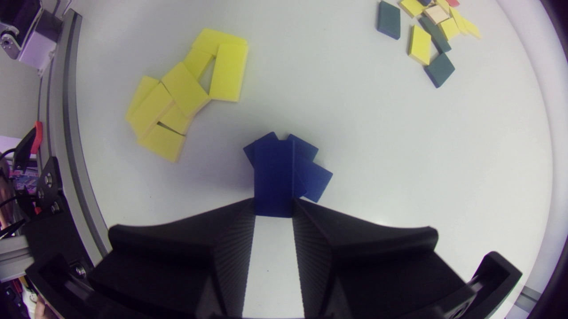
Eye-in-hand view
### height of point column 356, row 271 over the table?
8.3 centimeters.

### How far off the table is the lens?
13.5 centimeters.

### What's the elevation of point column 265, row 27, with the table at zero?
0.0 centimeters.

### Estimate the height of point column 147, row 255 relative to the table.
8.6 centimeters.

